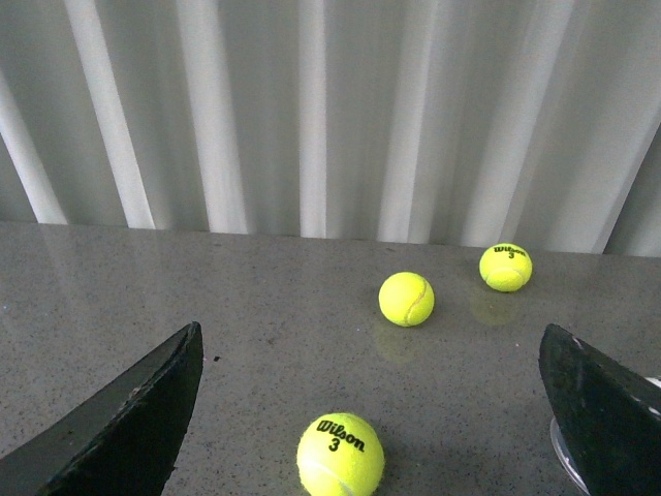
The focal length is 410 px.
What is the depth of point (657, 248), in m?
0.685
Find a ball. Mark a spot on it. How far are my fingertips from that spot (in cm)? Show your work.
Where the fingertips would meet: pixel (366, 341), depth ≈ 10.2 cm
Ball: pixel (341, 460), depth ≈ 29.8 cm
Forward = object depth - fingertip depth = 29.8 - 10.2 = 19.6 cm
Right of the fingertips ≈ -0.1 cm
Down from the fingertips ≈ 12.8 cm
Total distance = √(forward² + right² + down²) = √(19.6² + (-0.1)² + 12.8²) = 23.4 cm
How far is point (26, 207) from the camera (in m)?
0.724
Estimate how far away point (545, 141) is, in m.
0.596
